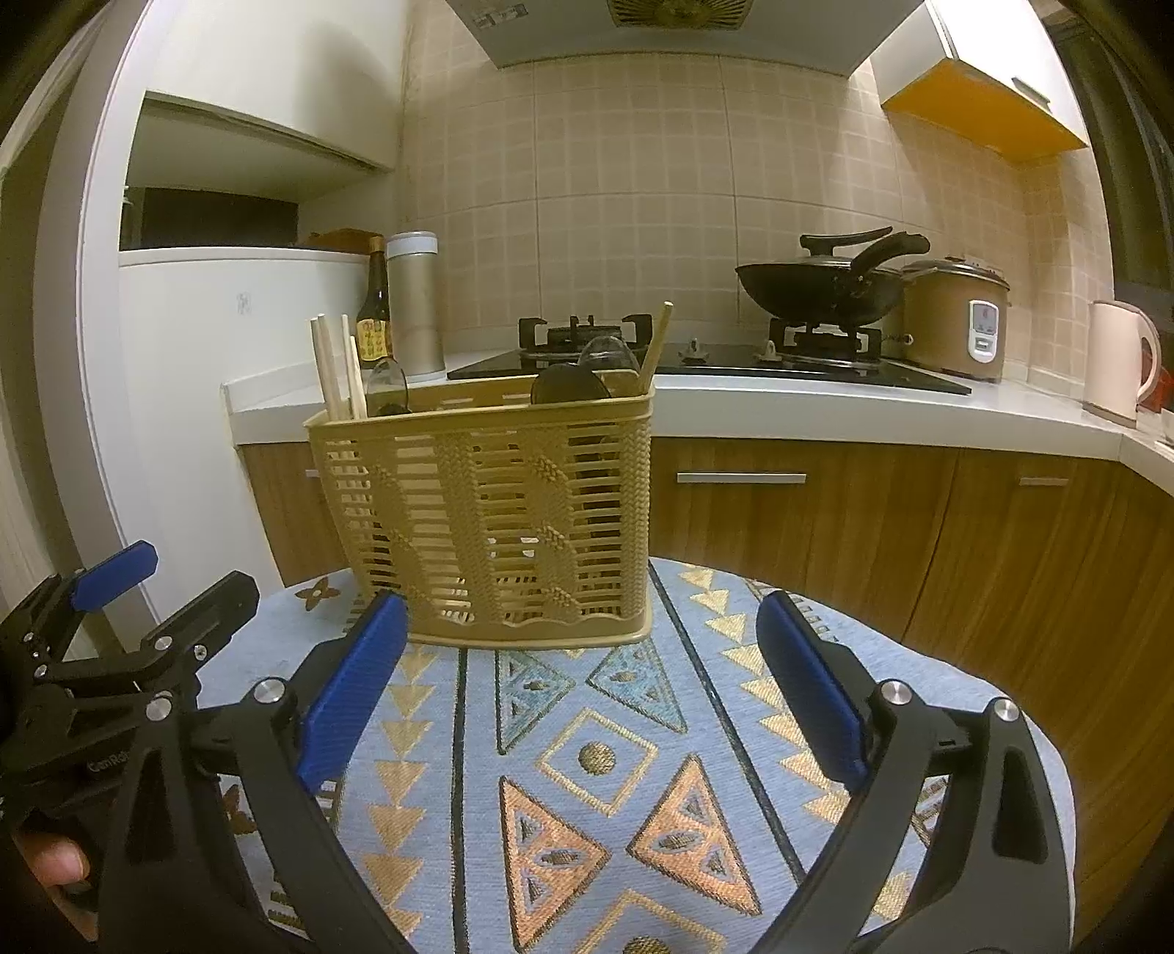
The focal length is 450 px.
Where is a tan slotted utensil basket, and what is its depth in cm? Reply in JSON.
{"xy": [503, 511], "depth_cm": 22.1}
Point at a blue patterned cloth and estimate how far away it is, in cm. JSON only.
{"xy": [646, 800], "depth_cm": 15.9}
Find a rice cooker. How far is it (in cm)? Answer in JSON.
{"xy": [955, 299], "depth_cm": 61.3}
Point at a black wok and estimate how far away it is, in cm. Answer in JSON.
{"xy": [817, 289], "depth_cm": 57.5}
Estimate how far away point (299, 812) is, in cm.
3.8
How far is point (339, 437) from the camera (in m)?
0.209
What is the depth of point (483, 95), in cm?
79.2
